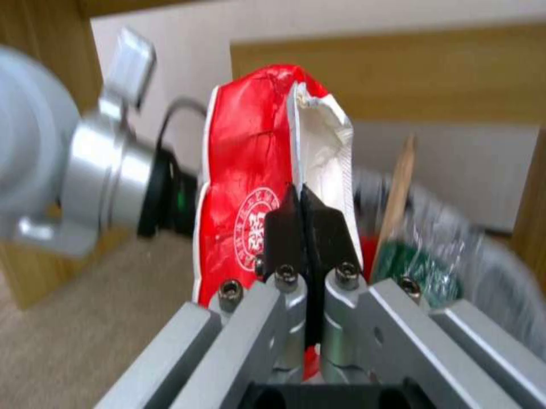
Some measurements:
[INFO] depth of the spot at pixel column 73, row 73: 82.6 centimetres.
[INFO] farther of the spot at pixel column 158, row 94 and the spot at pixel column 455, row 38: The spot at pixel column 158, row 94.
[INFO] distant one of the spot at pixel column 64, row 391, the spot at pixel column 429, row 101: The spot at pixel column 64, row 391.
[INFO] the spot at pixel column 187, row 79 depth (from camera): 111.2 centimetres.
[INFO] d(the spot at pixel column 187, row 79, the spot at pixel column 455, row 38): 98.0 centimetres.
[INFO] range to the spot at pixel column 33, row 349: 67.7 centimetres.
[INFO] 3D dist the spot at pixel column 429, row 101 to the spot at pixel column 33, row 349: 94.7 centimetres.
